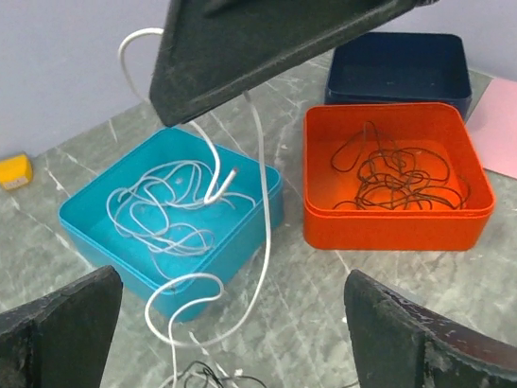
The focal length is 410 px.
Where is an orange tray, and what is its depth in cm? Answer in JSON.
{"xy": [424, 125], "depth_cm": 52.0}
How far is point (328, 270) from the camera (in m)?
0.423
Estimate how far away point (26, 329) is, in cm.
8.9
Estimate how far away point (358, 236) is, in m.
0.418
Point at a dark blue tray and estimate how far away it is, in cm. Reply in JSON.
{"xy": [391, 66], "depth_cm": 65.5}
